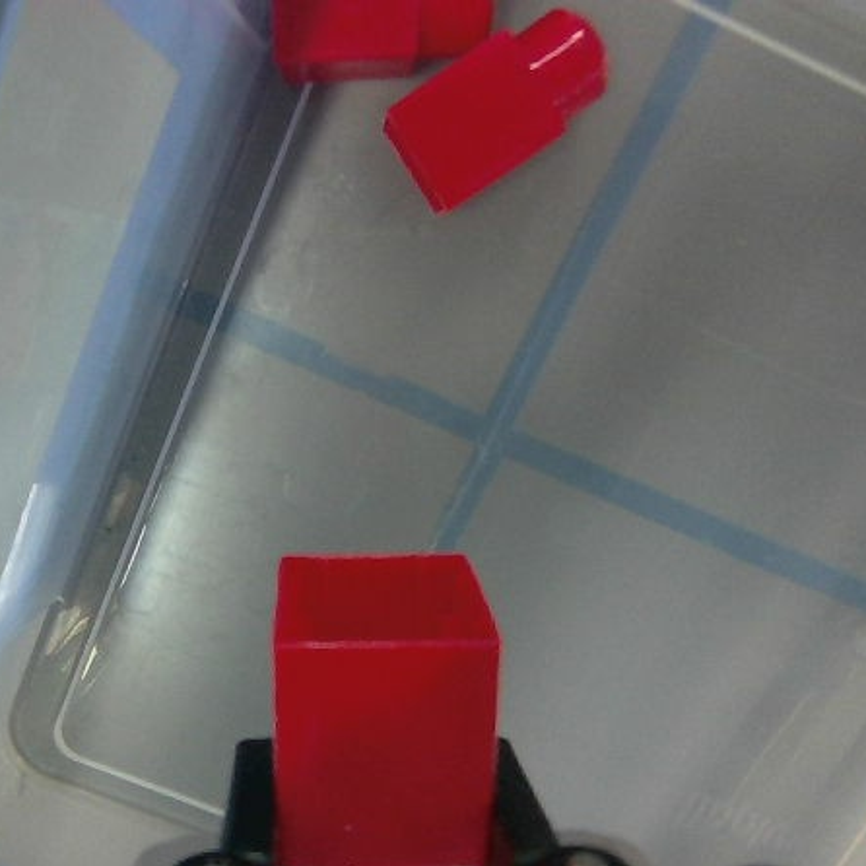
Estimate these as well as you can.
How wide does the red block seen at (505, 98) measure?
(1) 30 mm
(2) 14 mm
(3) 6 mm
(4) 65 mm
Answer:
1
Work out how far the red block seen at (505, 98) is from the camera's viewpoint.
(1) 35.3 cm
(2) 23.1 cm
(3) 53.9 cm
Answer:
2
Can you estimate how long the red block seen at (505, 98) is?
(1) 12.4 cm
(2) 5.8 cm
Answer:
2
